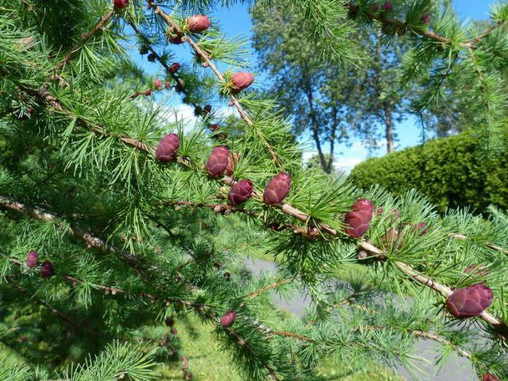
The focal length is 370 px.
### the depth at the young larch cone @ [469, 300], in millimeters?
144 millimeters

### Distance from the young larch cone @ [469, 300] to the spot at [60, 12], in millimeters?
225 millimeters

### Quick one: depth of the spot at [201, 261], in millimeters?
201 millimeters

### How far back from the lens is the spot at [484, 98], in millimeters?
200 millimeters

